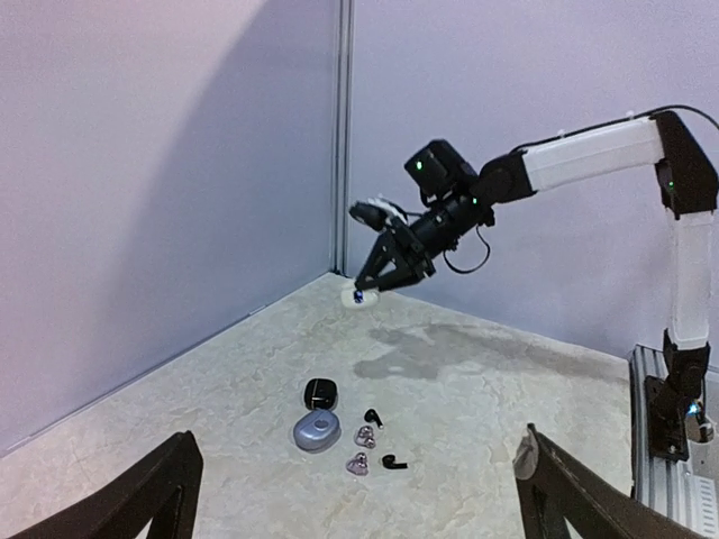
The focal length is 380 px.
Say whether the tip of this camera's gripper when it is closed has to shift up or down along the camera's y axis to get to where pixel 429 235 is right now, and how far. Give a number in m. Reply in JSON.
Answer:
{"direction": "up", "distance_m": 0.090}

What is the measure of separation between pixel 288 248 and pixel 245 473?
502 millimetres

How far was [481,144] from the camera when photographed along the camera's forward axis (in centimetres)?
70.3

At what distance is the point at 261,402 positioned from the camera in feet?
1.678

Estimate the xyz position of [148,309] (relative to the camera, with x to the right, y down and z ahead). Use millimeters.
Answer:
(-329, 72, 544)

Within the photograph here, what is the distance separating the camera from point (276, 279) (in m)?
0.801

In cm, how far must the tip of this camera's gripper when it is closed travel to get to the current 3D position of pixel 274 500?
35.4

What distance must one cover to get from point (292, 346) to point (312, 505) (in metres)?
0.315

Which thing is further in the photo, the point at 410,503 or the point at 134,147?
the point at 134,147

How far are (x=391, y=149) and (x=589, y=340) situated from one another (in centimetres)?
59.4

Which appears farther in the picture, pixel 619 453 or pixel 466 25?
pixel 466 25

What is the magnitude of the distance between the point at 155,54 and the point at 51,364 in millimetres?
468

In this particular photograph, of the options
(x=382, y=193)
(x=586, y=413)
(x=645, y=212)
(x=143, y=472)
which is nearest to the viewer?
(x=143, y=472)

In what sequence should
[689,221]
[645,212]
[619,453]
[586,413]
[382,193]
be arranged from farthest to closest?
[382,193]
[645,212]
[586,413]
[619,453]
[689,221]

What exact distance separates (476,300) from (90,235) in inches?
29.19

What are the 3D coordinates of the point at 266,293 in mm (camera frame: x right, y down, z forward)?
(-186, 61, 781)

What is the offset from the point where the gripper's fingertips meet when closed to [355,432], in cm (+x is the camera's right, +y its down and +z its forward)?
(-0.1, 16.8, 37.5)

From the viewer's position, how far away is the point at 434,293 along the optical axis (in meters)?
0.869

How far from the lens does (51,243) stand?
38.8 cm

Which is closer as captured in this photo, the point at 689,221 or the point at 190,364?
the point at 689,221

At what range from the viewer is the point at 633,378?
55.4cm

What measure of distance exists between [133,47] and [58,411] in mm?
538

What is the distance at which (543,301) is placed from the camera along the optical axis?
72.6 centimetres

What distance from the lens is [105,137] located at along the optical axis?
0.421 meters

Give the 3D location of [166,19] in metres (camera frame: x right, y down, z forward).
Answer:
(-0.278, -0.359, 0.436)

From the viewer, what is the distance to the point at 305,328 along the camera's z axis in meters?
0.696

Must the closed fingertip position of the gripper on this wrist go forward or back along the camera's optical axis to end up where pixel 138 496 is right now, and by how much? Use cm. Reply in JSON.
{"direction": "back", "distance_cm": 3.1}
